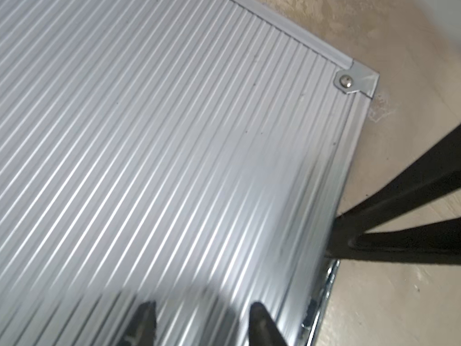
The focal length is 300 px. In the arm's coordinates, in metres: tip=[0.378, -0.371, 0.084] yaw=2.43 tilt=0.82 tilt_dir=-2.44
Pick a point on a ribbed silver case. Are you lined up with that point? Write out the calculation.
Ribbed silver case: at (65, 115)
Spot straight below the gripper: (201, 311)
Error right in the picture ≈ -0.053 m
Error up in the picture ≈ 0.066 m
Picture right, in the arm's axes = (cos(yaw), sin(yaw)) = (cos(2.43), sin(2.43)) = (-0.757, 0.653)
Picture up, in the arm's axes = (-sin(yaw), cos(yaw)) = (-0.653, -0.757)
Move = error right × picture right + error up × picture up = -0.053 × (-0.757, 0.653) + 0.066 × (-0.653, -0.757) = (-0.003, -0.085) m
New position = tip + move = (0.378, -0.371) + (-0.003, -0.085) = (0.375, -0.456) m
Distance to move = √((-0.003)² + (-0.085)²) = 0.085 m
Lined up (within 0.02 m)? 0.085 ≥ 0.02, so no
